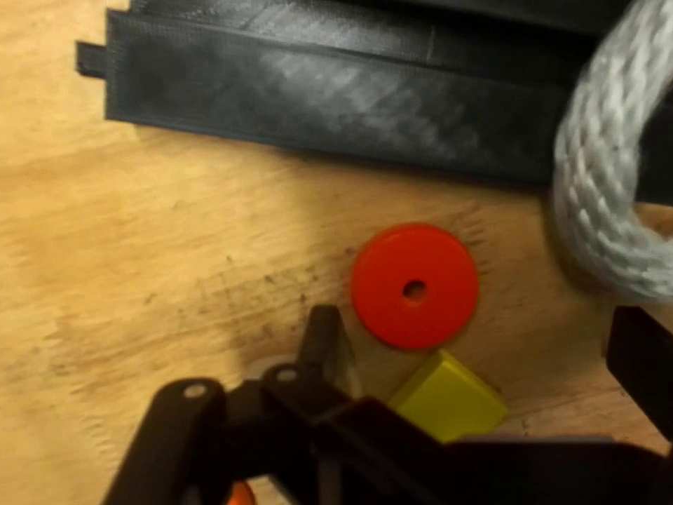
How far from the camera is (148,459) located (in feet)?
0.30

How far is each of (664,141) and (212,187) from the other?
121 millimetres

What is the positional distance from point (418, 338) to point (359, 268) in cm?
2.7

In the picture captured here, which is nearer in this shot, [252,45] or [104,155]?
[252,45]

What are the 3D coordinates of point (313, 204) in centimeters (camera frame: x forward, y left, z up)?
(14.8, 0.7, 1.4)

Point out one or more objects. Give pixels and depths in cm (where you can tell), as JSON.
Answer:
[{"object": "yellow block", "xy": [449, 403], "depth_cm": 15.2}, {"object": "table", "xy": [138, 231], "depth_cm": 15.1}, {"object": "red-orange disc", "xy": [412, 315], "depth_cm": 14.5}, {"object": "rope", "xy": [598, 160]}]

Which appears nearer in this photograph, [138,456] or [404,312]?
[138,456]

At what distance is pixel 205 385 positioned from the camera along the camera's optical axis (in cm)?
11.0

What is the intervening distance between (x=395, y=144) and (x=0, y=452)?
6.06 inches

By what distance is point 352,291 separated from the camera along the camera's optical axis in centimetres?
14.6

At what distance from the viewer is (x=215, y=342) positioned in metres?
0.16

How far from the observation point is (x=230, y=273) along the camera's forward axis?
15.3 cm

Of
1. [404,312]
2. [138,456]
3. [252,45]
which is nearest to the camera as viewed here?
[138,456]

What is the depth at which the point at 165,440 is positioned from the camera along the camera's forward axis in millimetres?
95

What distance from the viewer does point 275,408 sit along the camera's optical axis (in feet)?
0.36

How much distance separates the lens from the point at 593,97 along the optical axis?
4.42 inches

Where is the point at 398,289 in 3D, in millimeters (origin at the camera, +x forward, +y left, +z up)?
(143, -18, -10)
